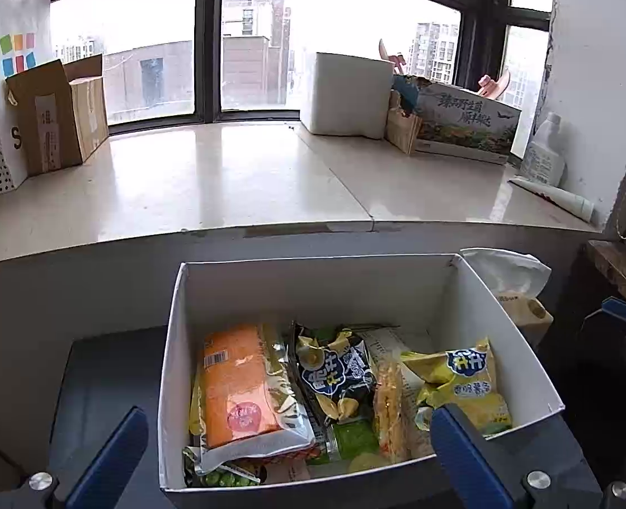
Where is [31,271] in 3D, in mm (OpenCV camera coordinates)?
(-308, 5, 285)

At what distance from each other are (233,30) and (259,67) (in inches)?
4.80

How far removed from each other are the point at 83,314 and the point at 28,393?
225 millimetres

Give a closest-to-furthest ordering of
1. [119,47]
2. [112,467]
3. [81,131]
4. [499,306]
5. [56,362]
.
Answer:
[112,467] < [499,306] < [56,362] < [81,131] < [119,47]

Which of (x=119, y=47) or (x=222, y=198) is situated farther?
(x=119, y=47)

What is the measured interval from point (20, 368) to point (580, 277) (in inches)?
40.52

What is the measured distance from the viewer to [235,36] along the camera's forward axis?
70.3 cm

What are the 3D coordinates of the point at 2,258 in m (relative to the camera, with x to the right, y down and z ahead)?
(-0.345, -0.013, 0.269)

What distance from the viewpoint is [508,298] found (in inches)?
14.30

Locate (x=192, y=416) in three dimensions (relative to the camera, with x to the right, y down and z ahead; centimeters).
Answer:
(-9.7, 12.8, 24.1)

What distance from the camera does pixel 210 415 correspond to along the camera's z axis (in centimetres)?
23.0

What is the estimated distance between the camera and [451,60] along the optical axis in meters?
0.861

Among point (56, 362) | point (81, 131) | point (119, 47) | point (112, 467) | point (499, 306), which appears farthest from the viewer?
point (119, 47)

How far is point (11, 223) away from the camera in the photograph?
336 mm

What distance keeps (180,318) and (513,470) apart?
26.0 centimetres

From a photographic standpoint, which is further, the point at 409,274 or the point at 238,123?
the point at 238,123

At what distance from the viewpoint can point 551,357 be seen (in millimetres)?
762

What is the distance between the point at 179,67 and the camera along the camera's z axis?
705 mm

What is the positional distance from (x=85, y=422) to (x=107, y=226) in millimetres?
211

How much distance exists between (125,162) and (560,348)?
110.9 centimetres

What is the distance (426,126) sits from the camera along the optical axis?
0.652 meters

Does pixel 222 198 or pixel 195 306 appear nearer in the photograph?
pixel 195 306

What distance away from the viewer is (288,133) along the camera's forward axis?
0.689m
